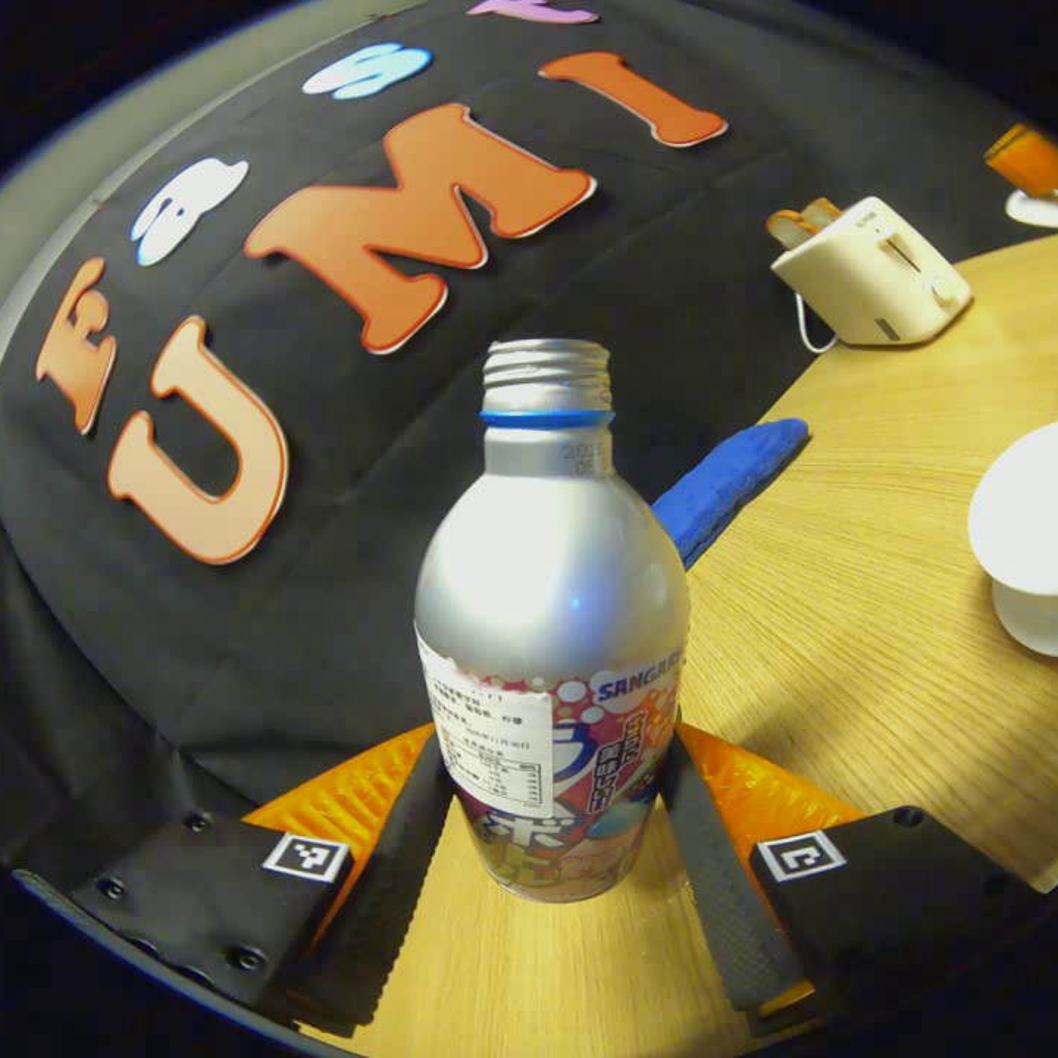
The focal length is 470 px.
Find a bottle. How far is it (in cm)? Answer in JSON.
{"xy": [548, 589], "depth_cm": 8.5}
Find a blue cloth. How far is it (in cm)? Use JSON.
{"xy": [738, 468], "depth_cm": 42.8}
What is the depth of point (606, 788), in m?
0.097
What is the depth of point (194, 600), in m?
0.521
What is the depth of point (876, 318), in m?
0.356
